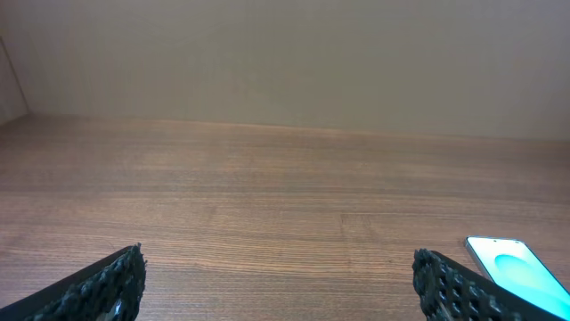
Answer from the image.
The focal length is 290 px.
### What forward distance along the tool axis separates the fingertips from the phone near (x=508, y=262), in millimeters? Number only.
165

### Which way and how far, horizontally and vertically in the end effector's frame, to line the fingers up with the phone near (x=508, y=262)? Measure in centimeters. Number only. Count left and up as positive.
[-24.7, -16.8]

